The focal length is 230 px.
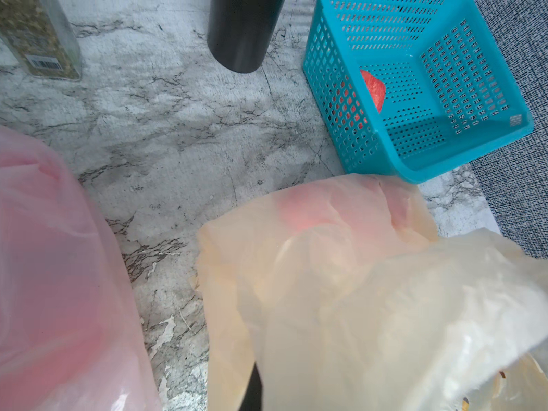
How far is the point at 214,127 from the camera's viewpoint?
276 millimetres

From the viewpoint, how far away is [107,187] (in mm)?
220

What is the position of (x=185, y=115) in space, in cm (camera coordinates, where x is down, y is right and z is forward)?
(-9.8, -10.2, 26.6)

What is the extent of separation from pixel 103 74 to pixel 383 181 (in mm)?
320

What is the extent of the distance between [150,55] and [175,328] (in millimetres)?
282

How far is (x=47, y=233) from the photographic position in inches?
5.04

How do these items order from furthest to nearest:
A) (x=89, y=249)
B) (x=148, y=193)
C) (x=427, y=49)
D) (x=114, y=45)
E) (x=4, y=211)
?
(x=427, y=49) > (x=114, y=45) > (x=148, y=193) > (x=89, y=249) > (x=4, y=211)

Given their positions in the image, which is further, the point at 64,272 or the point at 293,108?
the point at 293,108

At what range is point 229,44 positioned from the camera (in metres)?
0.274

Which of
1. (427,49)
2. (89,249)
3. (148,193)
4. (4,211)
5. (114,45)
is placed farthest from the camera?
(427,49)

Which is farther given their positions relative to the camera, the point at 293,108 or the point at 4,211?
the point at 293,108

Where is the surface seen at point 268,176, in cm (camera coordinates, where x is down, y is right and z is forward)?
(-3.3, -0.6, 28.7)

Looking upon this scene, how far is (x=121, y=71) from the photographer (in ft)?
0.825

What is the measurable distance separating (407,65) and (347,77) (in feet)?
0.961

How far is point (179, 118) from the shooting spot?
0.864ft

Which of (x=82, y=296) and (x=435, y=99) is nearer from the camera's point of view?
(x=82, y=296)

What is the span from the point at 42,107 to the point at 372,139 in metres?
0.327

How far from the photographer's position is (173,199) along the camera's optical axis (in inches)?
9.44

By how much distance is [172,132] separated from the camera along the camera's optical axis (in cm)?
25.6

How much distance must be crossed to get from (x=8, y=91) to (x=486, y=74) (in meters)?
0.643

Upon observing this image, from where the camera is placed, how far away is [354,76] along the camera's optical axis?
236 mm

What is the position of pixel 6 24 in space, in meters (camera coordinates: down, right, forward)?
(-0.128, -0.202, 0.174)

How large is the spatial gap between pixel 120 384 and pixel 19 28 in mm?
254
